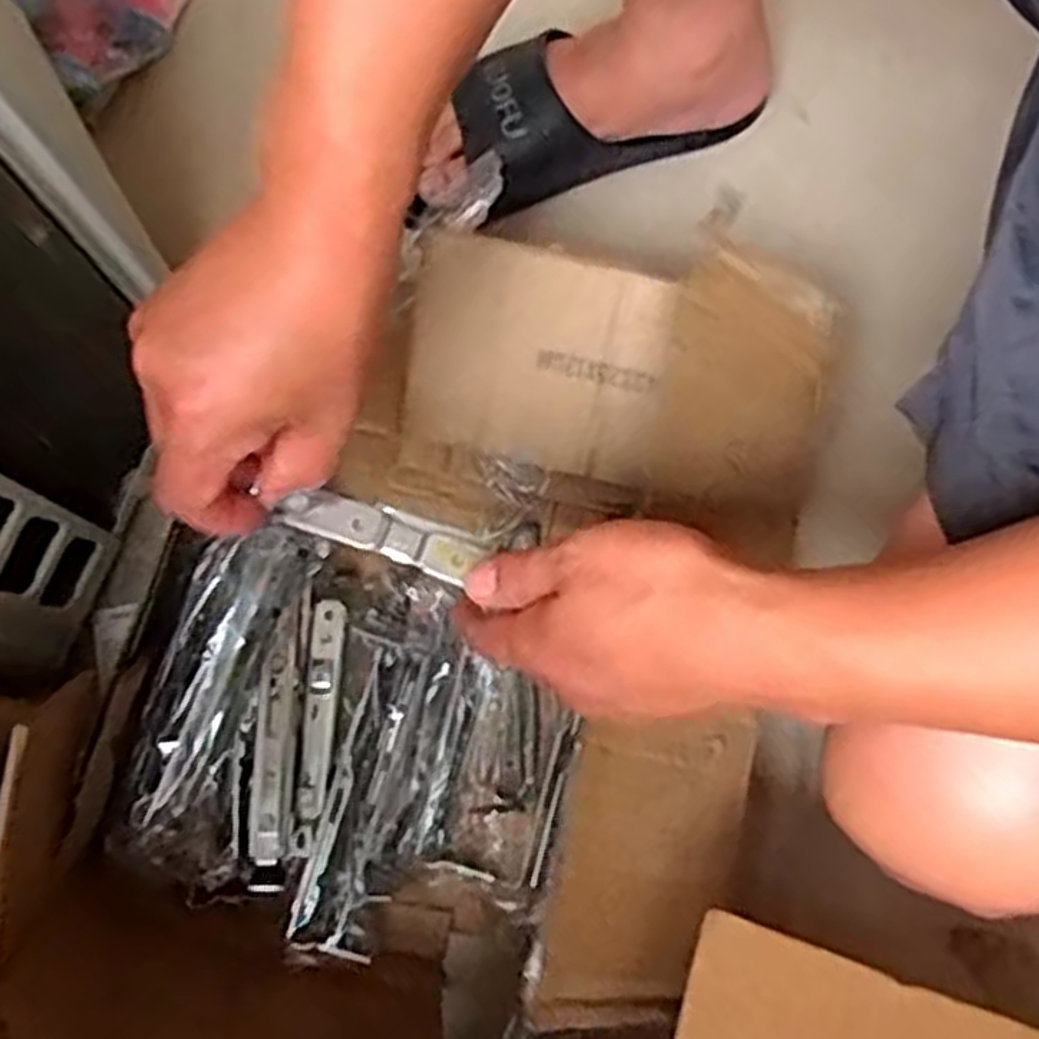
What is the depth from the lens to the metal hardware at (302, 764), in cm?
64.9
